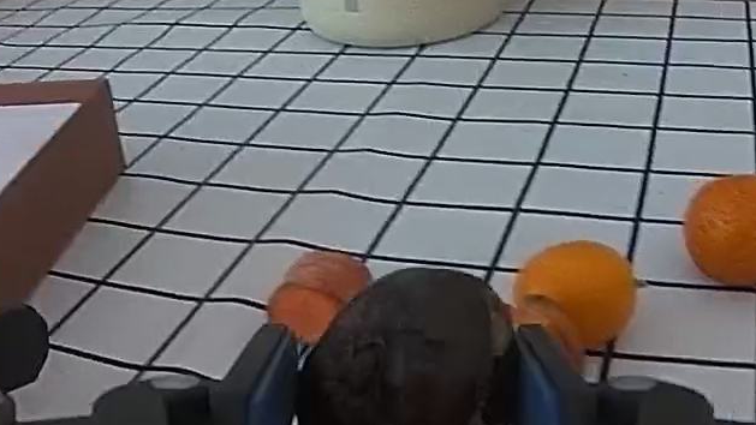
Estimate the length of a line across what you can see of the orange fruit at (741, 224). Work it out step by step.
Real span: about 3.6 cm
Endpoints: (741, 175), (741, 286)
Span in pixels = 286 - 175 = 111 px
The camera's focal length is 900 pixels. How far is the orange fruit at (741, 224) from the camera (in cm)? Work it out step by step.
Distance from the camera = focal length * real span / span in pixels = 900 * 3.6 / 111 = 29.2 cm
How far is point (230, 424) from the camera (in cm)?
9.8
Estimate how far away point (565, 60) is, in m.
0.486
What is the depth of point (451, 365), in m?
0.126
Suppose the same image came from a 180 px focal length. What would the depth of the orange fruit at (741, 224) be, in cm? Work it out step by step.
Distance from the camera = focal length * real span / span in pixels = 180 * 3.6 / 111 = 5.8 cm
